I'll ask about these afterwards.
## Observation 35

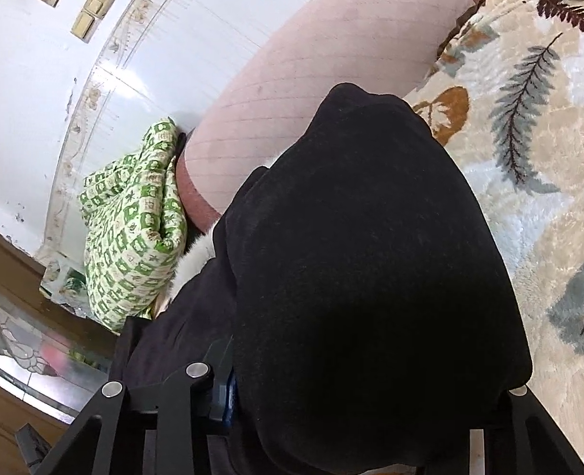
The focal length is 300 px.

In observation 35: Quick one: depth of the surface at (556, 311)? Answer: about 4.6 in
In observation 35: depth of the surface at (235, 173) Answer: about 20.9 in
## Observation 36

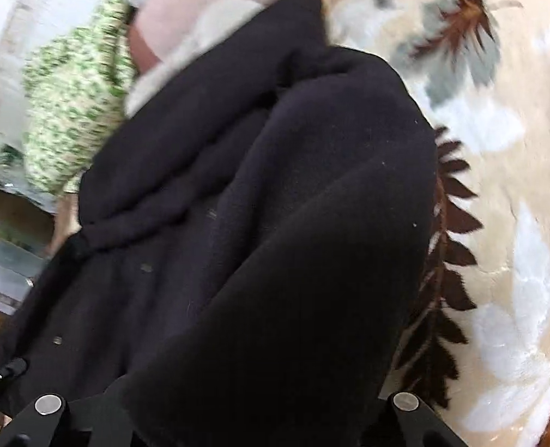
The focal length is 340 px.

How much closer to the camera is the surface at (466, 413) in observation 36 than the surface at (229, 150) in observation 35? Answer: 16.1 in
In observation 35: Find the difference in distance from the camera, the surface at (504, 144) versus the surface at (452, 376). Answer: about 5.5 in
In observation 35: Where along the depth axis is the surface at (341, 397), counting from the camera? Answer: about 2.7 in
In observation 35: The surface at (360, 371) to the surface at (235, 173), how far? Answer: about 19.7 in
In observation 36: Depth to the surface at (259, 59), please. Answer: about 11.4 in
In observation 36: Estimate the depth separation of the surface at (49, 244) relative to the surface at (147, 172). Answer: about 32.1 in
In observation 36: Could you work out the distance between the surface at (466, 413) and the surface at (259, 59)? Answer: about 12.2 in
